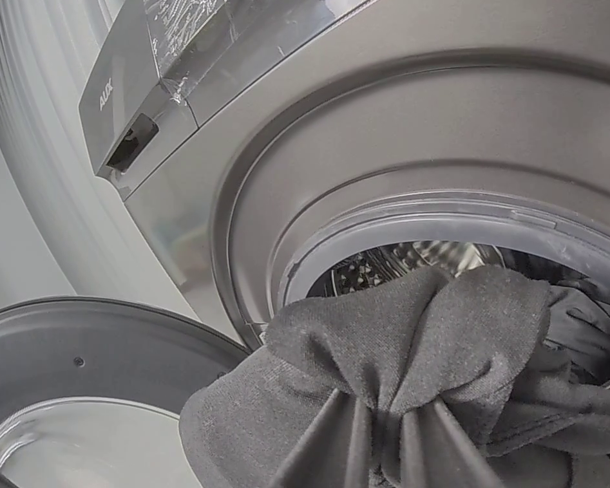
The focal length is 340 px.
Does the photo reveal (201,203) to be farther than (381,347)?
Yes

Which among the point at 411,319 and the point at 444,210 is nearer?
the point at 411,319

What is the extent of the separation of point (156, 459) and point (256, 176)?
0.963ft

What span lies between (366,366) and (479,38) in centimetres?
11.6

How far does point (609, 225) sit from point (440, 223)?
8.2 cm

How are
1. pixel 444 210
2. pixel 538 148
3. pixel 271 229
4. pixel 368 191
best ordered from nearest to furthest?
1. pixel 538 148
2. pixel 444 210
3. pixel 368 191
4. pixel 271 229

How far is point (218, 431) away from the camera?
108 mm

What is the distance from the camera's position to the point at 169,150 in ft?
0.816

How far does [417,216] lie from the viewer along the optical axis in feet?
0.534

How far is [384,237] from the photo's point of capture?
0.593 feet

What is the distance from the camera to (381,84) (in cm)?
13.5

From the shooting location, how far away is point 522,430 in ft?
0.240

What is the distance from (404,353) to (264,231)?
0.189m

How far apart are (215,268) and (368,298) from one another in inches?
9.77

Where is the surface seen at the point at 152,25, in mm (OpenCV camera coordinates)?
(-107, -138, 188)

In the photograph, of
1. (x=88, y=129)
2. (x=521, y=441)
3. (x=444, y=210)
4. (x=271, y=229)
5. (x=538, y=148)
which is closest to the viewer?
(x=521, y=441)

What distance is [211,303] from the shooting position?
36.4 cm

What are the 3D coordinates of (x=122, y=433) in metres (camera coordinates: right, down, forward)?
(-0.180, 0.182, 0.291)

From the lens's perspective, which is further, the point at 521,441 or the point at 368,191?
the point at 368,191

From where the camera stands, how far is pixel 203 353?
0.312m

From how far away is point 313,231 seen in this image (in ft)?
0.726

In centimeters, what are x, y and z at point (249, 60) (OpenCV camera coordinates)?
(-3.2, -9.4, 16.0)

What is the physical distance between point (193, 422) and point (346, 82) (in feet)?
0.498
